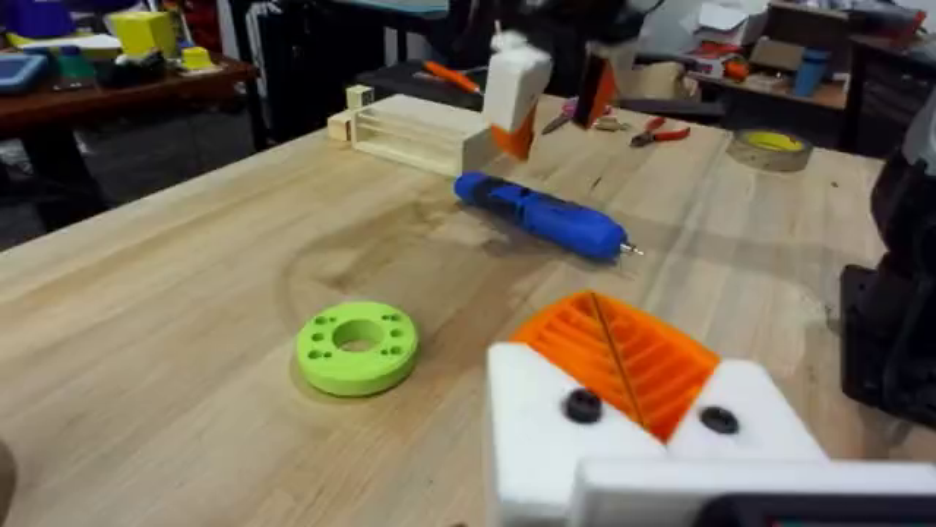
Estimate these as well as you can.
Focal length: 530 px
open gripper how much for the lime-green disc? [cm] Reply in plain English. About 8.4 centimeters.
